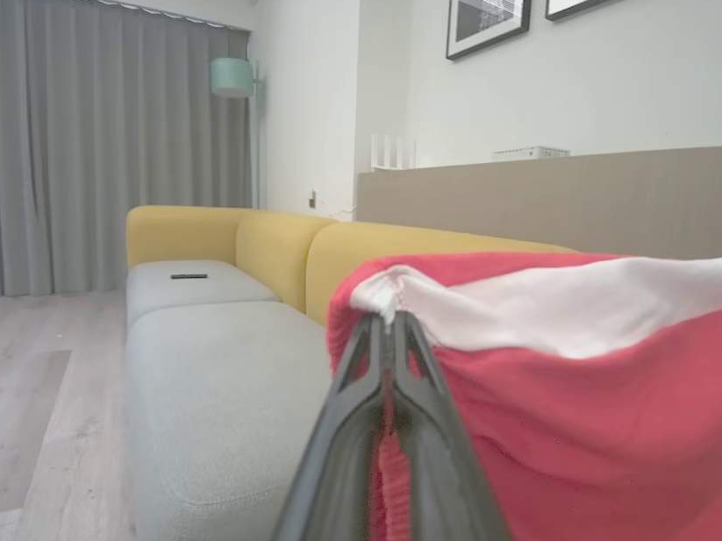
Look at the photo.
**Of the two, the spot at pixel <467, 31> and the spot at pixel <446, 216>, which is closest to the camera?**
spot at pixel <446, 216>

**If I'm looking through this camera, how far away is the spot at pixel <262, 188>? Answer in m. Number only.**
3.37

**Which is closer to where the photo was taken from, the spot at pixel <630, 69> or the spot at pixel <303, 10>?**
spot at pixel <630, 69>

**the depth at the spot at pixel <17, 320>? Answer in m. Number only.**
2.47

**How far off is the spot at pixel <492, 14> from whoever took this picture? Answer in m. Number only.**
1.53

